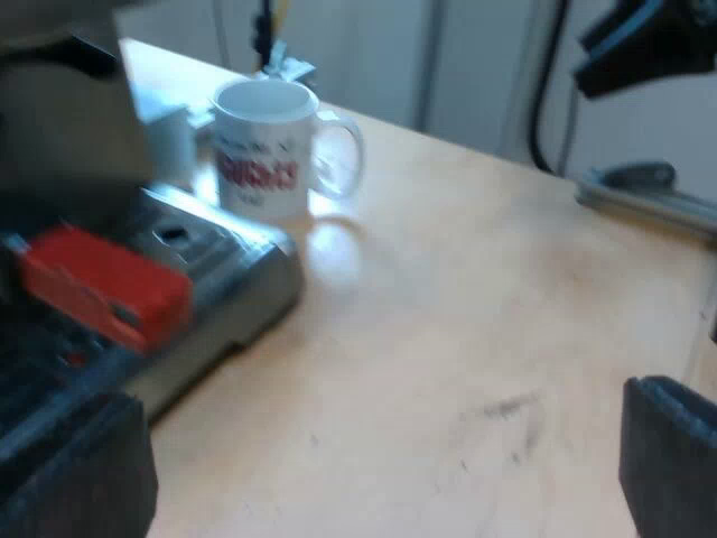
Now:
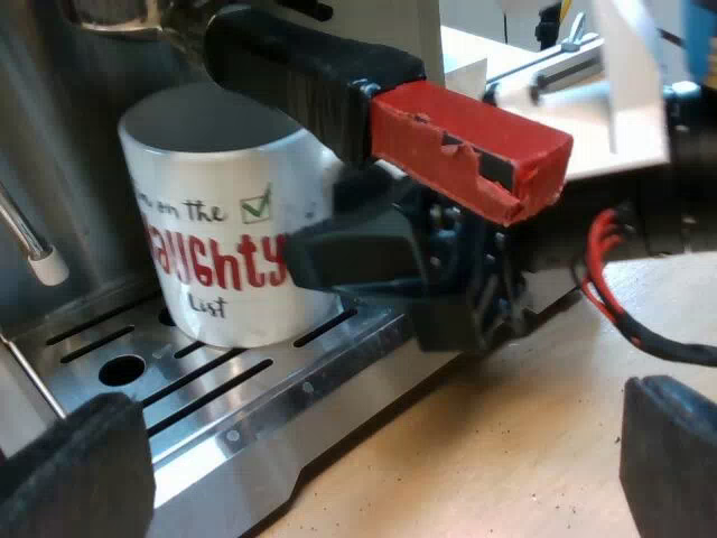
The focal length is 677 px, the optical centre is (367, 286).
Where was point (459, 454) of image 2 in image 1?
[184, 484]
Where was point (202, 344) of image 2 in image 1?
out of view
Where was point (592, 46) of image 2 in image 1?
[288, 75]
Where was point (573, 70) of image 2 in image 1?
hidden
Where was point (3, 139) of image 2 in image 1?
out of view
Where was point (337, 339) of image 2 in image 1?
[52, 408]
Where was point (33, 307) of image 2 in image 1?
out of view
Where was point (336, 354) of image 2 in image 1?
[51, 424]
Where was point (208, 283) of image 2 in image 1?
out of view
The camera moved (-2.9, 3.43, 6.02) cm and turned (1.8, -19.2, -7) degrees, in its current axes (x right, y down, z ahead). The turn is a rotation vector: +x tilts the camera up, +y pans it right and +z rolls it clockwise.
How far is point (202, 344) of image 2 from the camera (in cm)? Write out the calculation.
Same point in image 1: out of view, so can't triangulate
Estimated depth ≈ 30.5 cm
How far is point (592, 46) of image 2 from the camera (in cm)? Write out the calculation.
Same point in image 1: (288, 75)
Lens distortion: small
Without the rotation = (288, 75) rotated by (-1.8, 19.2, 7) degrees = (543, 99)
Parallax in y = 99 - 46 = 53 px
Pixels from centre = 99 - 286 = -187 px
Depth = (focal length × move down - pixels from centre × move ahead) / parallax = (677 × 3.43 - (-187) × 6.02) / 53 = (2322.11 - (-1125.74)) / 53 = 3447.85 / 53 = 65.1 cm
